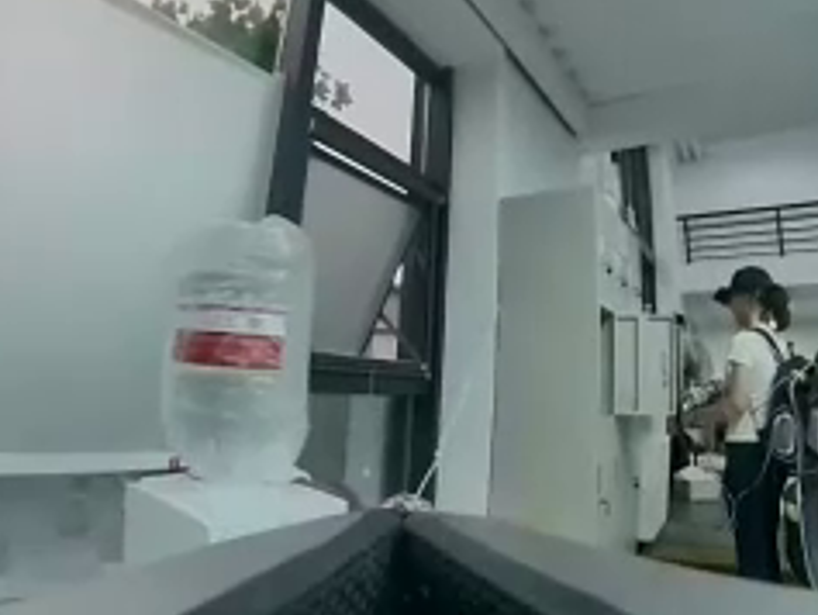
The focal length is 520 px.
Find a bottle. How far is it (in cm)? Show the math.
Position in the image: (239, 336)
Opposite edges: (167, 350), (305, 350)
Size in pixels = 305 - 167 = 138 px
Real size ~ 23.6 cm
Distance from the camera = focal length * real size / size in pixels = 520 * 23.6 / 138 = 88.9 cm
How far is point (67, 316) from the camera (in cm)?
110.7
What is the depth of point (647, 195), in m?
6.866
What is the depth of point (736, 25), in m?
2.434
